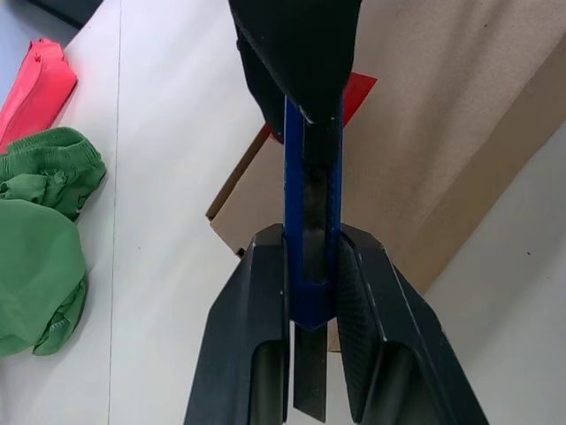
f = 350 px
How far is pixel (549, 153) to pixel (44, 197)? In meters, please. My estimate is 0.413 m.
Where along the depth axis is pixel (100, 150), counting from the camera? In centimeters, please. Somewhere near 43.9 cm.
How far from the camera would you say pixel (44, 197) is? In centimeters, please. The camera is 35.4 cm from pixel (44, 197).
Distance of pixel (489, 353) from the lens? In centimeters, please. Somewhere near 13.9 cm.
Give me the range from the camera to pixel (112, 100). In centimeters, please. 48.0 cm from the camera.
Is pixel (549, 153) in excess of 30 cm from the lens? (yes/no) no
